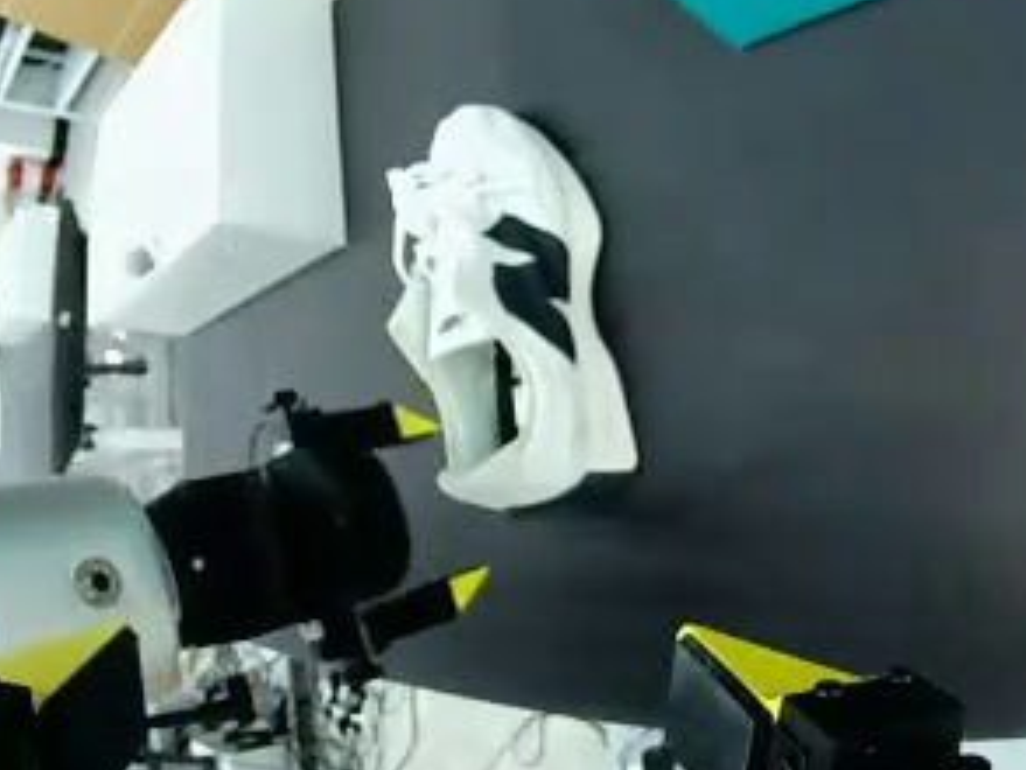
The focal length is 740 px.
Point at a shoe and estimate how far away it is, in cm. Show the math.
Pixel: (495, 225)
Endpoints: (385, 323), (589, 291)
Apparent span = sqrt((589 - 385)**2 + (323 - 291)**2) = 206 px
Actual span ~ 13.3 cm
Depth = focal length * actual span / apparent span = 740 * 13.3 / 206 = 47.8 cm
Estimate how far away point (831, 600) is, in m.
0.344
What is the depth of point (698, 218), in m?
0.422
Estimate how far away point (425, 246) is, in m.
0.475
